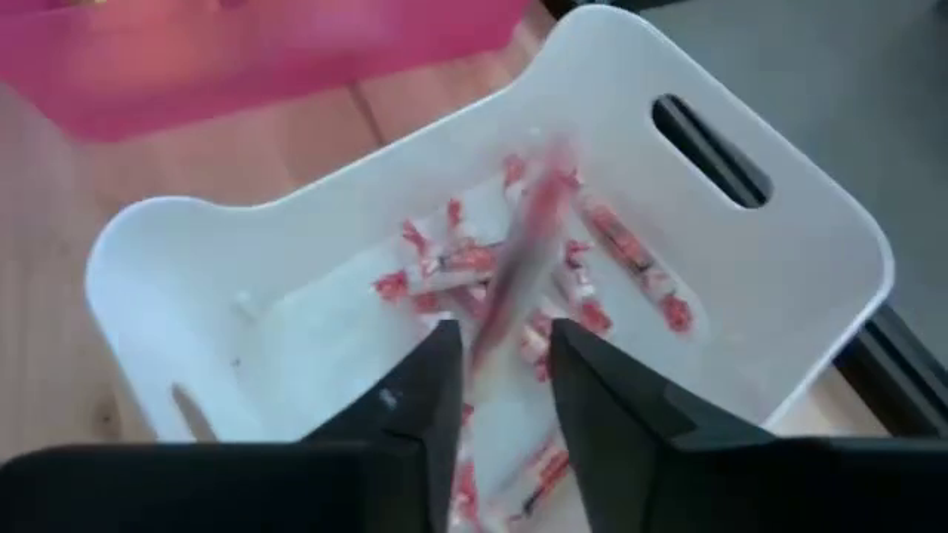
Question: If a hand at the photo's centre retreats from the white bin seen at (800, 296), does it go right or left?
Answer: left

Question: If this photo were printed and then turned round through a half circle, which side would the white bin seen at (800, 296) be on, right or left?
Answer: left

